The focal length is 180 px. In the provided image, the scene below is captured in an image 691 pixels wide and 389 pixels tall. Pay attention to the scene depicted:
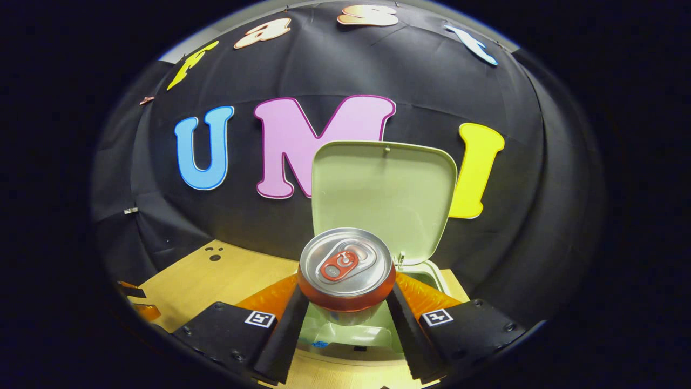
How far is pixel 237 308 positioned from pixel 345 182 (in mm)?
190

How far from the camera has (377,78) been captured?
0.987 feet

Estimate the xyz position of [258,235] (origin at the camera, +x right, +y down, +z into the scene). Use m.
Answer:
(-0.318, 0.143, 0.563)

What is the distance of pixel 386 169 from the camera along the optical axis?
0.203 metres

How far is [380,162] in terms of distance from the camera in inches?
7.89

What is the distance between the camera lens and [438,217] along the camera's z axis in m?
0.208

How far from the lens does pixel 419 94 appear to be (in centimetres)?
30.2

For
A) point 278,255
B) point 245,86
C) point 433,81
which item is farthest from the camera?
point 278,255

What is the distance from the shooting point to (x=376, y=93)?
1.042 feet

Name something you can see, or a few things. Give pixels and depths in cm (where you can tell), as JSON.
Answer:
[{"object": "open bin", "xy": [378, 334]}, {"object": "pop can", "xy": [345, 270], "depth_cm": 8.3}]

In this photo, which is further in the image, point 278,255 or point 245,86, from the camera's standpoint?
point 278,255

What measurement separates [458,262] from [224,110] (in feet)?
3.158

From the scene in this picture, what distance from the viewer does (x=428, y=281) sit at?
0.691 ft

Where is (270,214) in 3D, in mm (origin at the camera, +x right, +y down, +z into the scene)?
(-232, 49, 497)

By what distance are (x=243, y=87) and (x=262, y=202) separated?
402 millimetres

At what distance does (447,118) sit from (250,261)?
860 millimetres

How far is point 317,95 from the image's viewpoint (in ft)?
1.092

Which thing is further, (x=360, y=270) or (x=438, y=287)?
(x=438, y=287)
